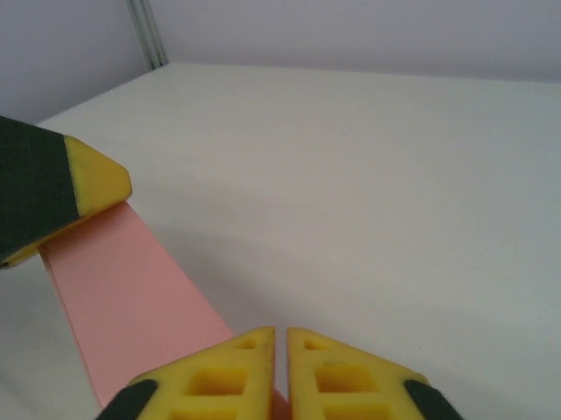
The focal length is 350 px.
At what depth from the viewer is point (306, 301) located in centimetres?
23.4

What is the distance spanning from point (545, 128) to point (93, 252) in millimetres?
437

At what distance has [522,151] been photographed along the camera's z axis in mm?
338

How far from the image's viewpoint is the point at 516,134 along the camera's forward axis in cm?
36.2

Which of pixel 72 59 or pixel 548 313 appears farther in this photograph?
pixel 72 59

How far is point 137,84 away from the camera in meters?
0.680

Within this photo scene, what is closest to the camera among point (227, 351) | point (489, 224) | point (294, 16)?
point (227, 351)

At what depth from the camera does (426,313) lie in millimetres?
215

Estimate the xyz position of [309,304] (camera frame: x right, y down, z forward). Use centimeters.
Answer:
(1.9, 6.3, 23.1)

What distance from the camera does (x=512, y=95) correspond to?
43.3 centimetres

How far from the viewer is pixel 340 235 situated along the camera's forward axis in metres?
0.279

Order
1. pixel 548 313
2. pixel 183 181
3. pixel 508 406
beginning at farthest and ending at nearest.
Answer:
pixel 183 181 > pixel 548 313 > pixel 508 406

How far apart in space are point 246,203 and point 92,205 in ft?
0.596

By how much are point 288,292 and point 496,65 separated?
0.499 meters

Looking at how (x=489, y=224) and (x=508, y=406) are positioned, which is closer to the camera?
(x=508, y=406)

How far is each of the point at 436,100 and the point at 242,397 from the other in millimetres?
476

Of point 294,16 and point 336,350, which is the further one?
point 294,16

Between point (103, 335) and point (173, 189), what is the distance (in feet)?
0.871

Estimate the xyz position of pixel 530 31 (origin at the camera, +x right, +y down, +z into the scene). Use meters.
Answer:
(0.349, -0.250, 0.475)

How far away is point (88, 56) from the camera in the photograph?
0.683m

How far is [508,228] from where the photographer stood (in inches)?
10.29

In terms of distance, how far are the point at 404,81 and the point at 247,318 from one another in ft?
1.445

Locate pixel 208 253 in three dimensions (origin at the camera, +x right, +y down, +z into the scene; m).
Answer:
(-0.059, 0.035, 0.281)
